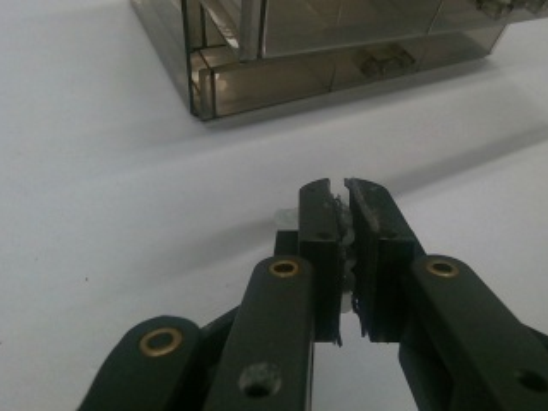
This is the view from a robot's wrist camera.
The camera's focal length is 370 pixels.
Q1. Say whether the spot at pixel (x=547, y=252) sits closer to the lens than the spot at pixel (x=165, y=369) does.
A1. no

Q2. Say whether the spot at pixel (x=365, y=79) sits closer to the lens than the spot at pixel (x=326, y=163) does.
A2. no

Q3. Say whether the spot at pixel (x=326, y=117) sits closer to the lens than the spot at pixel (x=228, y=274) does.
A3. no

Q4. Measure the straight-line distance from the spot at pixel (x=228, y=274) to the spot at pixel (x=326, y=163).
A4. roughly 7.8 centimetres

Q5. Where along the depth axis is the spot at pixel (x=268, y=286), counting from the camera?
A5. roughly 6.9 centimetres

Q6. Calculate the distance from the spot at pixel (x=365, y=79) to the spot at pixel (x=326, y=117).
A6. roughly 4.1 centimetres

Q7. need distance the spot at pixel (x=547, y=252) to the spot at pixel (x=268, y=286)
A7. roughly 16.7 centimetres

